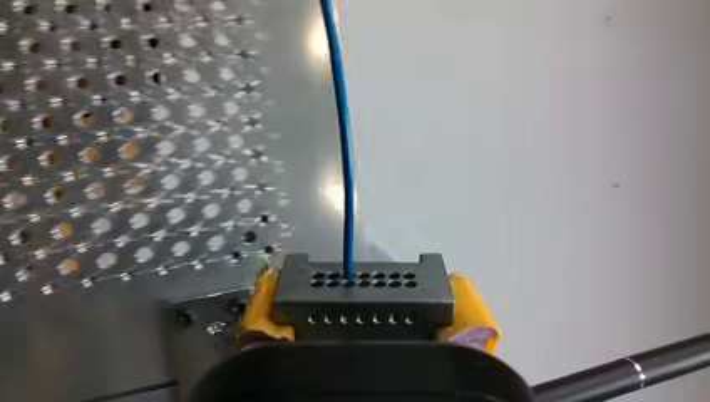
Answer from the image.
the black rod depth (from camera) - 18 inches.
